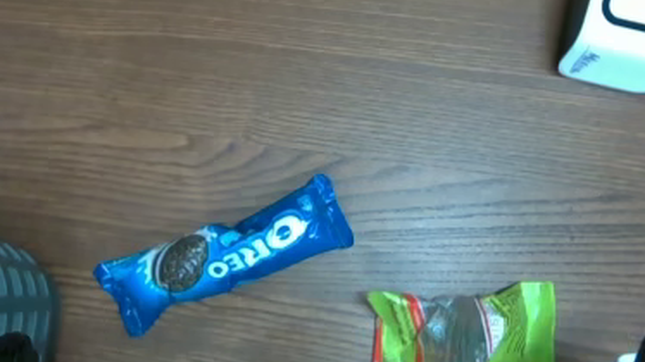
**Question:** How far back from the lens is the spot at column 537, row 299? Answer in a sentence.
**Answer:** Its depth is about 44.3 cm.

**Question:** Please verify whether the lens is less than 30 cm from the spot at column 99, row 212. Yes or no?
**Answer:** No

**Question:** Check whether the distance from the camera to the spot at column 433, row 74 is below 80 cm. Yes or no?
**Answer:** Yes

